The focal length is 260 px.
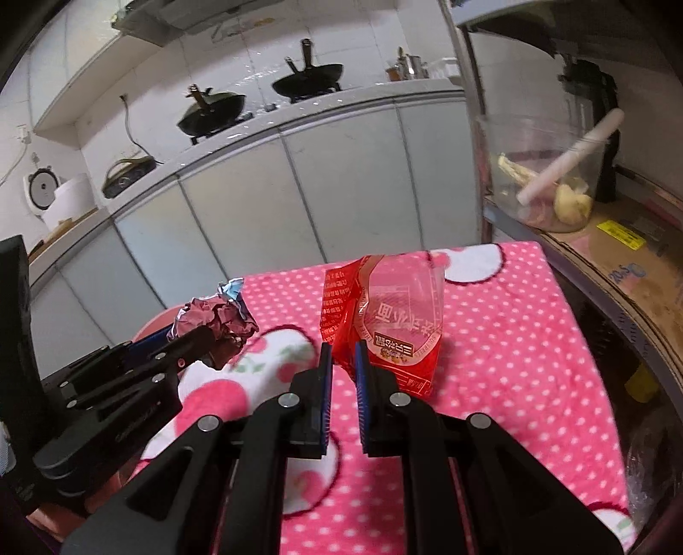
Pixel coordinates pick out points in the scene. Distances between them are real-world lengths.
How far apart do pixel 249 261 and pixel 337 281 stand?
2.949ft

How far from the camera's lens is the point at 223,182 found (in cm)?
78.4

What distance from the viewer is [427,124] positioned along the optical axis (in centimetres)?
76.7

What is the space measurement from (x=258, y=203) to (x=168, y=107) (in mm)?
953

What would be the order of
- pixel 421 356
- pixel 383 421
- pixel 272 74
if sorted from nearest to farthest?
pixel 383 421 → pixel 421 356 → pixel 272 74

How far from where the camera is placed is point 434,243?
3.436 feet

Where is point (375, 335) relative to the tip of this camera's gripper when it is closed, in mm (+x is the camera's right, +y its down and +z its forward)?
(16, -9, 3)

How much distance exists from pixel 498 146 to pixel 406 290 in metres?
0.413

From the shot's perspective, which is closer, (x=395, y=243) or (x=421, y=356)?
(x=421, y=356)

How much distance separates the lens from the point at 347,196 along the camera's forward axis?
0.886 m

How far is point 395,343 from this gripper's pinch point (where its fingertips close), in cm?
2.7

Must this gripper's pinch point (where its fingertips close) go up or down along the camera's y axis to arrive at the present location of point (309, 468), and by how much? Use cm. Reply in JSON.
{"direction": "down", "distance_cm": 13.0}

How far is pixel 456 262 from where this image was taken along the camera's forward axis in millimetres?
345

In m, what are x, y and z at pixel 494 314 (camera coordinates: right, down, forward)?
(0.177, 0.038, 0.268)

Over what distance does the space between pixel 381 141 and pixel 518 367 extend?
80.7 cm

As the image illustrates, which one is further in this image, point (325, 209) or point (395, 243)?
point (395, 243)

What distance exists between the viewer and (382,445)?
6.4 cm

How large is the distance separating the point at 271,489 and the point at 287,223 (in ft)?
3.014

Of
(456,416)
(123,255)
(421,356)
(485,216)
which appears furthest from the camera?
(123,255)

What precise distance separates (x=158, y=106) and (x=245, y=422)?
1.655 meters

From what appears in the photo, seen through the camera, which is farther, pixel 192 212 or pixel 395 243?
pixel 395 243

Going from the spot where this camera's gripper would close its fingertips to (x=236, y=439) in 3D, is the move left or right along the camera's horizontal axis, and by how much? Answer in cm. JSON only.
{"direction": "left", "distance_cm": 3.3}

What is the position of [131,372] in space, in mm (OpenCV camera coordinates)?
(-105, 45, 93)

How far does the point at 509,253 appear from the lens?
32.5 centimetres

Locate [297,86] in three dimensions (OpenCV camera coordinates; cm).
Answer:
(-17.9, -76.9, 82.2)

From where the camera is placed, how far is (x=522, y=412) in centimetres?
17.1

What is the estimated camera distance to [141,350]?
5.42 inches
